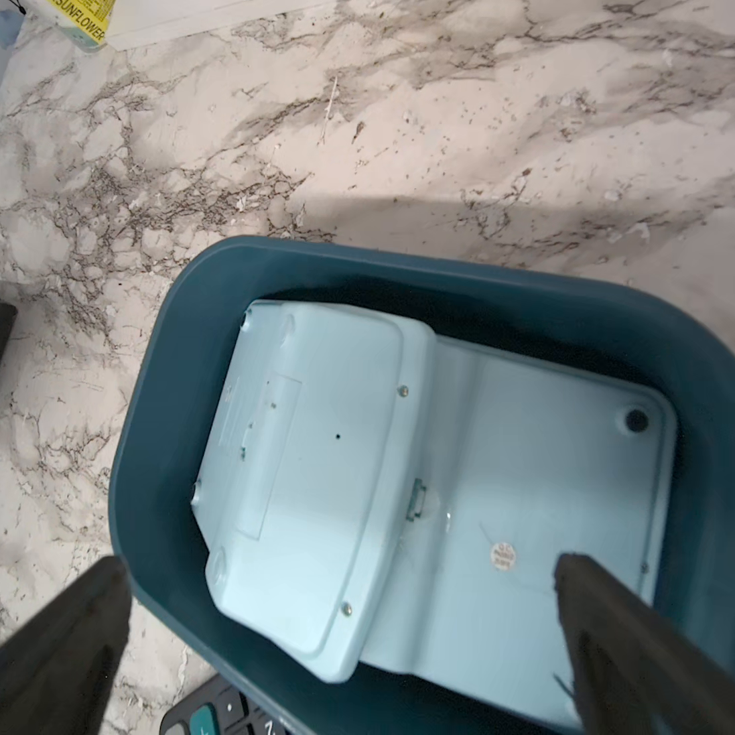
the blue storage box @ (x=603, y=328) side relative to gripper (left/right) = right
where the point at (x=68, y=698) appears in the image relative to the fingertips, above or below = below
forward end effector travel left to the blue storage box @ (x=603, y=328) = 0.083 meters
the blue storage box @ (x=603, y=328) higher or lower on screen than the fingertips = higher
